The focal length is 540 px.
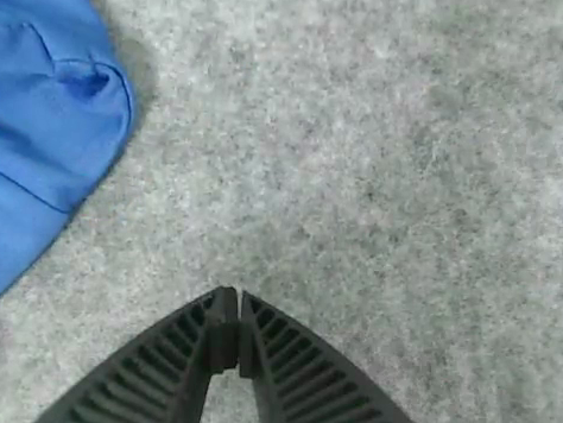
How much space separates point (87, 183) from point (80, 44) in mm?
44

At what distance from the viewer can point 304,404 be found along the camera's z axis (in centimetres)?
9.0

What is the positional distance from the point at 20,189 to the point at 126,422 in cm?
10.6

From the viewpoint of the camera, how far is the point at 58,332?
0.598ft

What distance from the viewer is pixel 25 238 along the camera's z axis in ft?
0.546

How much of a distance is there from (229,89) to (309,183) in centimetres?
4.4

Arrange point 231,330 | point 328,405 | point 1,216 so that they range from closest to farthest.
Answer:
point 328,405 → point 231,330 → point 1,216

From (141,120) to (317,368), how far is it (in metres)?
0.122

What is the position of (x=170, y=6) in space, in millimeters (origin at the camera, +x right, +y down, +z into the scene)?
(-40, -74, 193)

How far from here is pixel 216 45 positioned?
19.3 centimetres

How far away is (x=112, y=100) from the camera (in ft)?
0.566

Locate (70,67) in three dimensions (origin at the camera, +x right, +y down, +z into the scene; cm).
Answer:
(-6.5, -4.5, 16.5)

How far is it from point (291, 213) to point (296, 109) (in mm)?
37

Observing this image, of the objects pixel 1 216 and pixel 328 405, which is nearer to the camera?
pixel 328 405

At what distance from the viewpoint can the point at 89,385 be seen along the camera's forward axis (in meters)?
0.091

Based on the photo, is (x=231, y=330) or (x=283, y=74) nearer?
(x=231, y=330)

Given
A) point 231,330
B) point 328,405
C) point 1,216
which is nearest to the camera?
point 328,405

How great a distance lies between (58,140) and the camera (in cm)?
17.1

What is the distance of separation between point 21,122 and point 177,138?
5.1 cm

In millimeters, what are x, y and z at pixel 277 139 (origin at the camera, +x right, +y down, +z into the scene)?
(-2, -26, 193)

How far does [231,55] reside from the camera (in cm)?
19.3

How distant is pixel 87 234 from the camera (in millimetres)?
186
